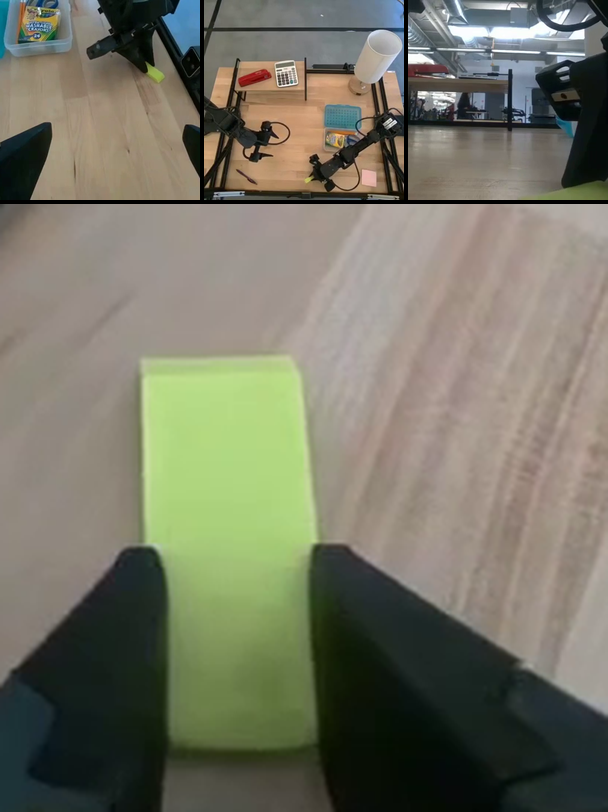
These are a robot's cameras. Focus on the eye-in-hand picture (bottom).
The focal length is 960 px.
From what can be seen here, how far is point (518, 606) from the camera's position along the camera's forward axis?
0.366 ft

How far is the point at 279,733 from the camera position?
0.331 ft

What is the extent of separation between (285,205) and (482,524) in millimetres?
52

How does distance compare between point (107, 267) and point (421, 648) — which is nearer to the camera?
point (421, 648)

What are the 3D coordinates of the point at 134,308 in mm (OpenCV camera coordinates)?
(-22, -26, 122)

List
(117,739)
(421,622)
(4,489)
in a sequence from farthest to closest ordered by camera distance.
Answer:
1. (4,489)
2. (421,622)
3. (117,739)

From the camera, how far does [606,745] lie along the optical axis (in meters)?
0.068

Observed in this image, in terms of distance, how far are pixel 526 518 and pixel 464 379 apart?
0.77 inches

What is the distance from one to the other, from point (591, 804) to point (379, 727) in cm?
2.8

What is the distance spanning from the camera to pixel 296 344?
123mm

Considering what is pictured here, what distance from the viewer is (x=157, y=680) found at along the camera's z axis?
85 mm

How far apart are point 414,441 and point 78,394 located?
0.042 meters

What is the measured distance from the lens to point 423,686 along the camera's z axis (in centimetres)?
7.6

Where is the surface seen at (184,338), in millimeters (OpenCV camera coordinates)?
(-16, -22, 121)

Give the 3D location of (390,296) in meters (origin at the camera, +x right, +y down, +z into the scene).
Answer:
(0.011, -0.028, 0.127)

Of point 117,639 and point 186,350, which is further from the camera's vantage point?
point 186,350

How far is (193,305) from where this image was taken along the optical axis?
0.404 feet

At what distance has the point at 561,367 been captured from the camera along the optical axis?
126mm

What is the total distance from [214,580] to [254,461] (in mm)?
15

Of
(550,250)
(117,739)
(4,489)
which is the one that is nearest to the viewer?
(117,739)

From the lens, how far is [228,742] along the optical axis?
0.328ft

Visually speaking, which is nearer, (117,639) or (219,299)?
(117,639)
